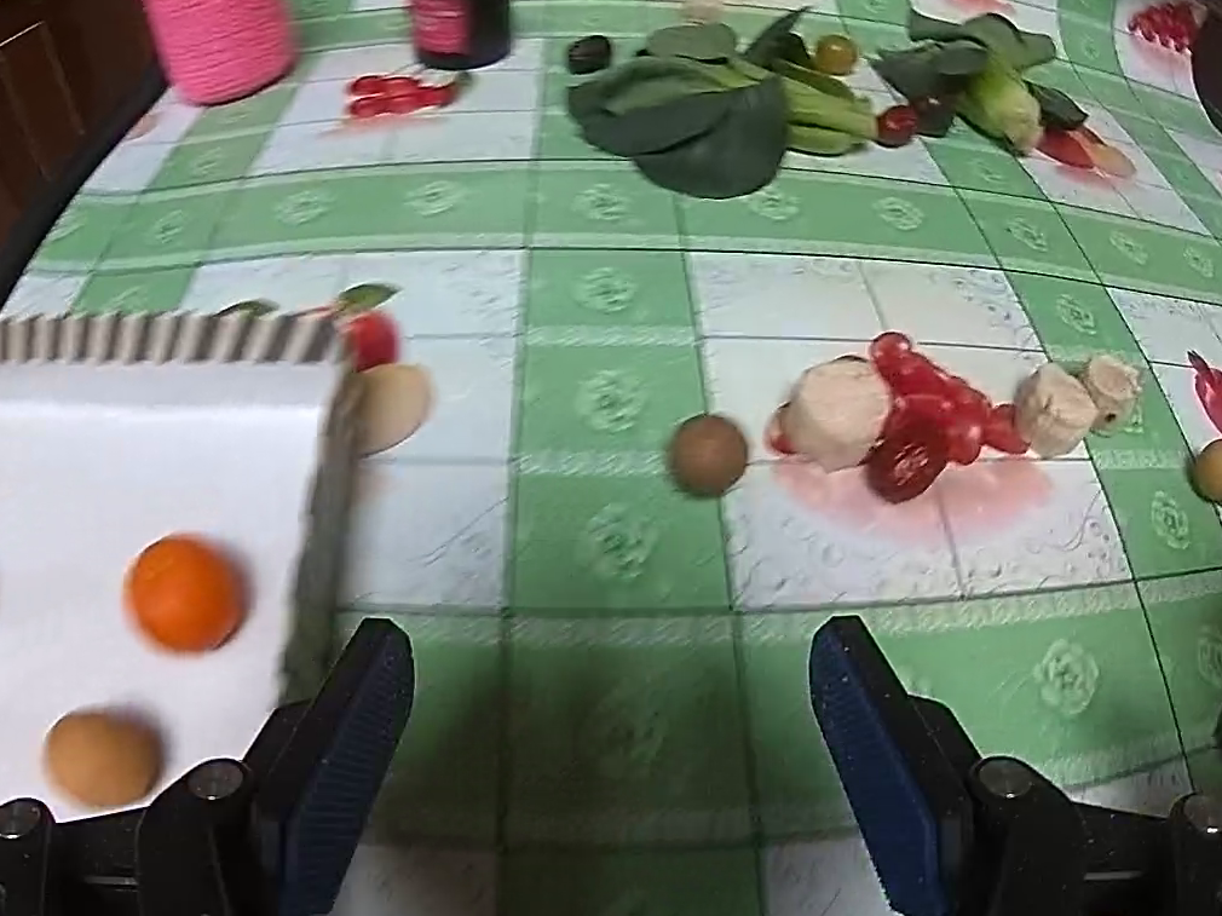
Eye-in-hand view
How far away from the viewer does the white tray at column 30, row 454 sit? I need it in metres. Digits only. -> 0.194
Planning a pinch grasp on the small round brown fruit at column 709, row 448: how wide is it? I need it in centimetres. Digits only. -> 2.2
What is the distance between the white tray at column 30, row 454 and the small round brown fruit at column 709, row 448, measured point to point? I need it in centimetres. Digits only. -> 22.0
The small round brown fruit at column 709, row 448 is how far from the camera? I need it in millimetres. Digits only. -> 196
